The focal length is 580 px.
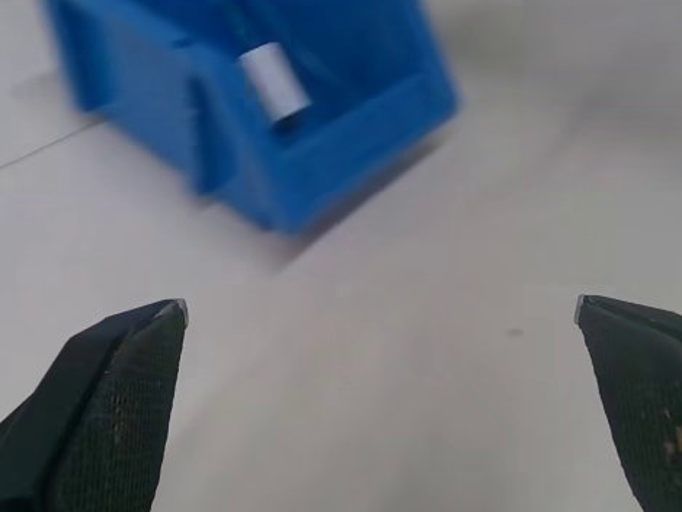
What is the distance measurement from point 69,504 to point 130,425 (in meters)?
0.016

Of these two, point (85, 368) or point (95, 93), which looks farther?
point (95, 93)

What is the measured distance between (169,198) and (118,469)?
0.681 ft

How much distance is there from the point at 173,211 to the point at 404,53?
0.443ft

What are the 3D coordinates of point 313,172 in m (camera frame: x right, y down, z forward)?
(-0.011, -0.034, 0.233)

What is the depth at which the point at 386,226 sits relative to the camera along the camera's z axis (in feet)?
0.869

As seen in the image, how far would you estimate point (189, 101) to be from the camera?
22.7 cm

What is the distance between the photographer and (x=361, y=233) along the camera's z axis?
261 millimetres

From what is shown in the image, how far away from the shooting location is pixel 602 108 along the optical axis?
13.88 inches

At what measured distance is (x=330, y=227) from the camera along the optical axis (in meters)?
0.261

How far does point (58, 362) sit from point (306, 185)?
0.545ft

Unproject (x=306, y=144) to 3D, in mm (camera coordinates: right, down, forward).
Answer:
(-14, -45, 231)

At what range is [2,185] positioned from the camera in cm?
26.8

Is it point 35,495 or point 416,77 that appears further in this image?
point 416,77

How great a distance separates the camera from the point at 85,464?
0.207 feet

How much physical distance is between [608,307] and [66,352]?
8.3 centimetres

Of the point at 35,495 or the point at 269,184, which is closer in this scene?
the point at 35,495

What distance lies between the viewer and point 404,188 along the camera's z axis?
28.4 centimetres

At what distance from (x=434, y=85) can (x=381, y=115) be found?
40 millimetres

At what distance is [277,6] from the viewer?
1.043ft

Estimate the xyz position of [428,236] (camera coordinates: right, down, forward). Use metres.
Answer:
(0.040, -0.009, 0.263)
